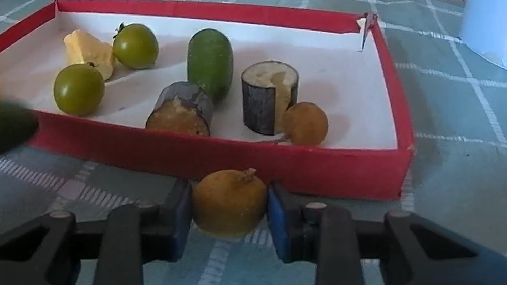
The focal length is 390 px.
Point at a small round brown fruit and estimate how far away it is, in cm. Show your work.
Position in the image: (305, 120)
Endpoints: (282, 124), (327, 124)
Apparent size = 327 - 282 = 45 px
Actual size: about 2.6 cm
Distance = focal length * actual size / apparent size = 390 * 2.6 / 45 = 22.5 cm
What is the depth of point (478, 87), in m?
0.30
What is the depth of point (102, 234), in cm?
8.5
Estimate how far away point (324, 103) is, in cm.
26.5
